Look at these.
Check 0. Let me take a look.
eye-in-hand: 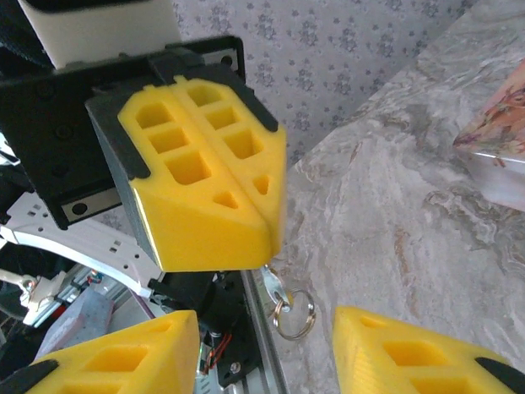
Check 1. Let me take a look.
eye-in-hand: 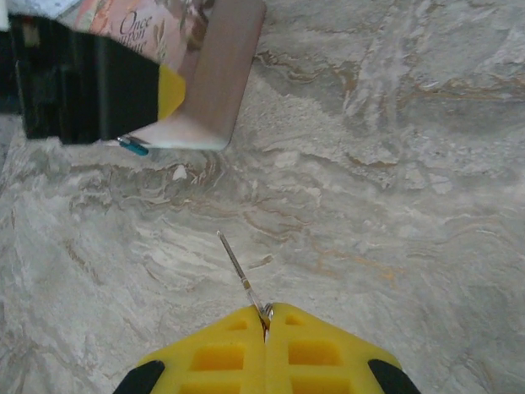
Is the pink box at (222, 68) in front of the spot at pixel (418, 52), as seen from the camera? No.
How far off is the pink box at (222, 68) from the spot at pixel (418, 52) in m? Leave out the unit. 0.168
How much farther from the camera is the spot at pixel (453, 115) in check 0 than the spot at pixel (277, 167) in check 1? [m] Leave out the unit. 0.179
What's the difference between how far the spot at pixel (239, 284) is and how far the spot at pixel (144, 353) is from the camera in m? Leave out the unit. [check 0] 0.477
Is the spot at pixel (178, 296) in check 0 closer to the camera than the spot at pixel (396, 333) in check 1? No.
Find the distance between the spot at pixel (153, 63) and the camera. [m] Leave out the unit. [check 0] 0.115
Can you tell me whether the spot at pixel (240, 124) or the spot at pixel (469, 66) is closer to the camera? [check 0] spot at pixel (240, 124)
